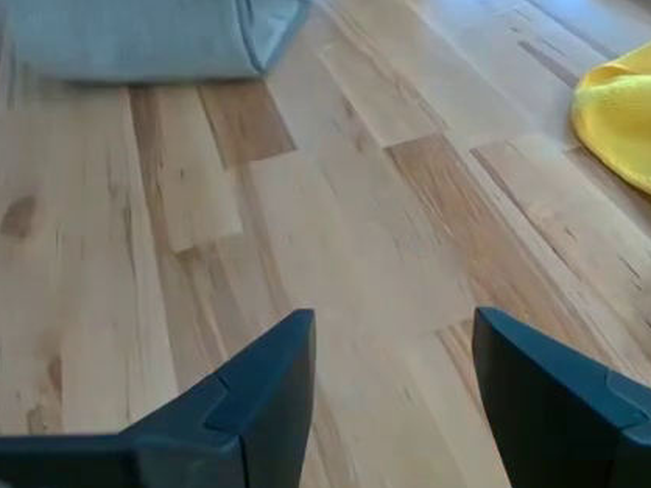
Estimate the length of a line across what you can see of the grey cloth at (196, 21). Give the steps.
Real size ≈ 19.8 cm
Endpoints: (7, 21), (301, 21)
Size in pixels = 301 − 7 = 294 px
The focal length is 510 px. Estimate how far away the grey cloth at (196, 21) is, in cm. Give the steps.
Depth = focal length × real size ÷ size in pixels = 510 × 19.8 ÷ 294 = 34.3 cm
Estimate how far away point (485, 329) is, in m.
0.096
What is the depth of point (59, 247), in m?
0.248
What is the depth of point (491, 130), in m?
0.295
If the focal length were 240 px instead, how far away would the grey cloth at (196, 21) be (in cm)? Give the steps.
Depth = focal length × real size ÷ size in pixels = 240 × 19.8 ÷ 294 = 16.2 cm
